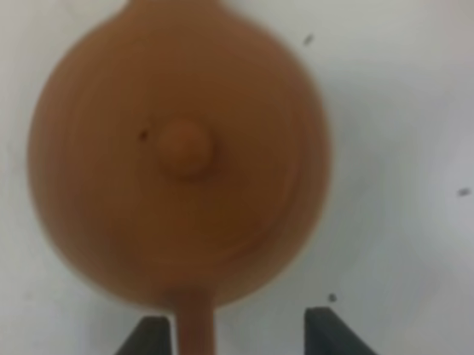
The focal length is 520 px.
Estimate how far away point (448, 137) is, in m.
0.210
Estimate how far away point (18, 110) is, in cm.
18.1
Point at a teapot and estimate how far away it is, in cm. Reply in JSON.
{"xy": [180, 167], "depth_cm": 18.5}
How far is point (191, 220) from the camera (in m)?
0.187
